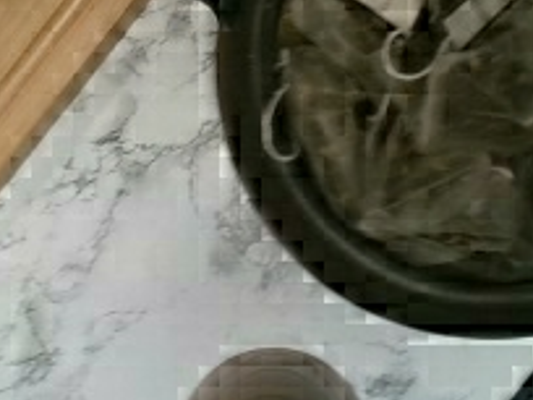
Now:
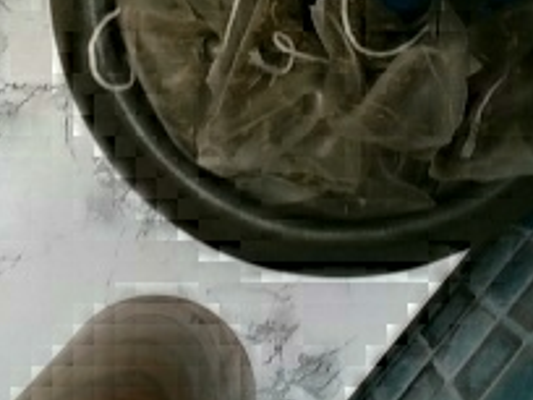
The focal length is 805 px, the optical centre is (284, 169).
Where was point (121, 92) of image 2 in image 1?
[286, 163]
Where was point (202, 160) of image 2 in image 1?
[361, 225]
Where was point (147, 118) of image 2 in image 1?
[305, 186]
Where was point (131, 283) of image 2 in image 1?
[251, 336]
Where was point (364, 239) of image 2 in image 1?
[518, 299]
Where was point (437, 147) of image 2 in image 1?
out of view
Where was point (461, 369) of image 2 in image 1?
out of view
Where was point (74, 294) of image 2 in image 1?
[196, 347]
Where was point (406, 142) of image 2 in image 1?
out of view
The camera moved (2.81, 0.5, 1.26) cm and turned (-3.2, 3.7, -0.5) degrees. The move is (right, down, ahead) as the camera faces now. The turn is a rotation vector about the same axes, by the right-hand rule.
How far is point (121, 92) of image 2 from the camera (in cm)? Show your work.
Same point in image 1: (286, 163)
Lens distortion: small
With the camera's turn undone = (286, 163) rotated by (3.2, -3.7, 0.5) degrees = (234, 118)
Shift in x = 234 - 121 = 113 px
Pixels from centre = 234 - 284 = -50 px
Depth = (focal length · move right - pixels from centre · move ahead) / shift = (805 · 2.81 - (-50) · 1.26) / 113 = (2262.05 - (-63)) / 113 = 2325.05 / 113 = 20.6 cm
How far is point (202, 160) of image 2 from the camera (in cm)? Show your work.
Same point in image 1: (361, 225)
Lens distortion: small
With the camera's turn undone = (361, 225) rotated by (3.2, -3.7, 0.5) degrees = (308, 180)
Shift in x = 308 - 202 = 106 px
Pixels from centre = 308 - 284 = 24 px
Depth = (focal length · move right - pixels from centre · move ahead) / shift = (805 · 2.81 - 24 · 1.26) / 106 = (2262.05 - 30.24) / 106 = 2231.81 / 106 = 21.1 cm
